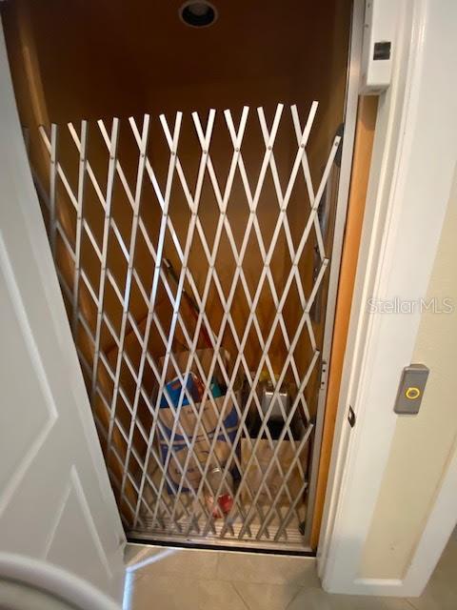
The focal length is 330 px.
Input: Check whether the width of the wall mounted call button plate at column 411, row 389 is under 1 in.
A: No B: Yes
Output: A
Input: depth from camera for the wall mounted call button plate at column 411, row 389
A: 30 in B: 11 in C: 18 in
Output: A
